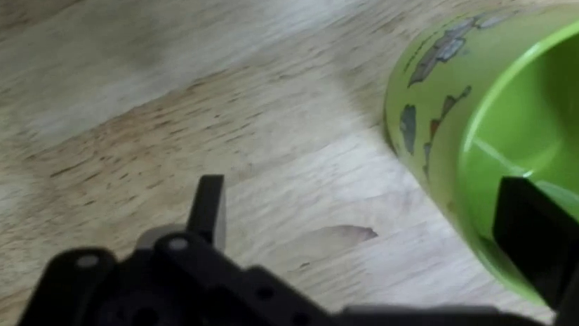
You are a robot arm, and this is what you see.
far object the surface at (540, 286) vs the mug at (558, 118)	the mug at (558, 118)
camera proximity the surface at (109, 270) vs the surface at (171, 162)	the surface at (109, 270)
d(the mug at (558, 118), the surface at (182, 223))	17.3 centimeters
